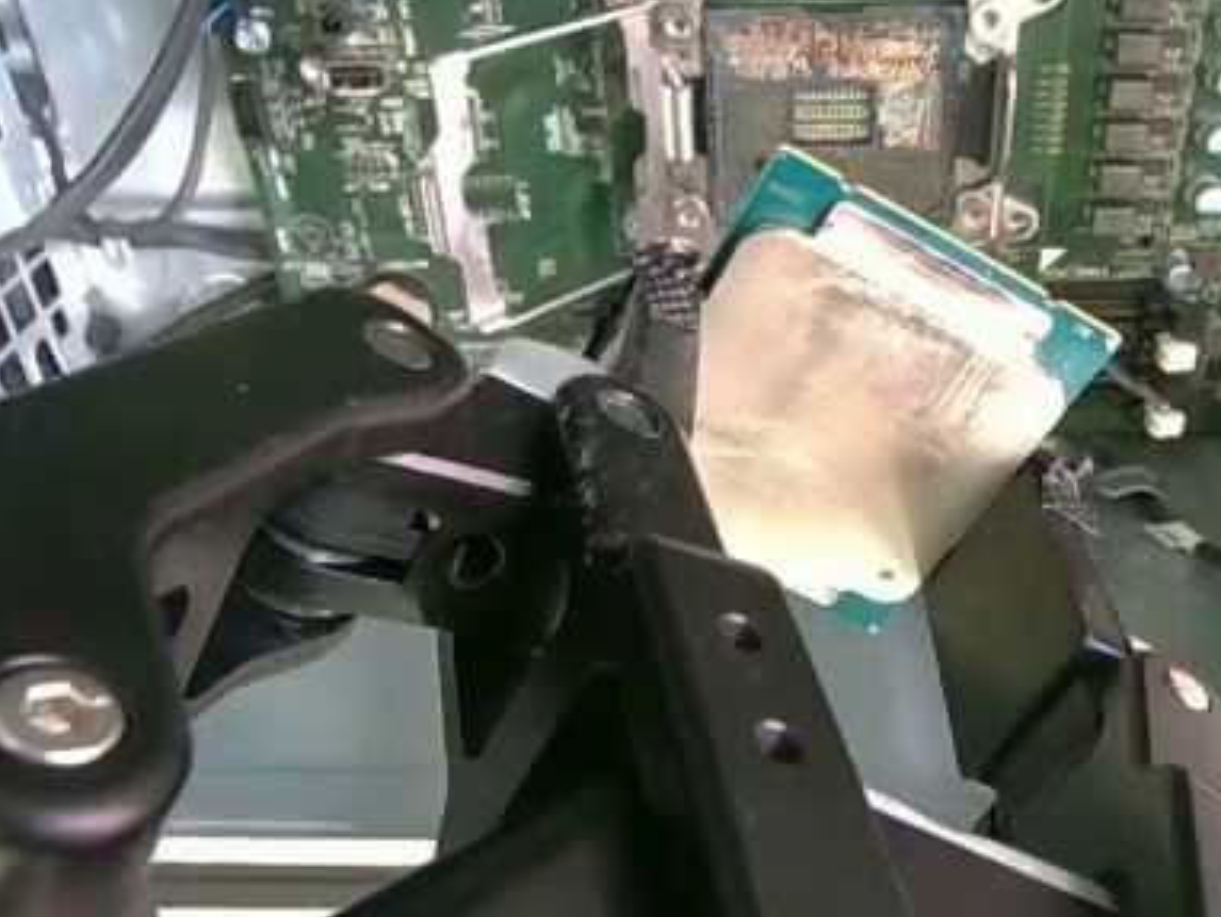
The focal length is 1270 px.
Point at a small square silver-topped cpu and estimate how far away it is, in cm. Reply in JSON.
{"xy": [874, 413], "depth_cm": 14.5}
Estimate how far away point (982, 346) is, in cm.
14.0
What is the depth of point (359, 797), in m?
0.24
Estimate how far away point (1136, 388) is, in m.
0.33
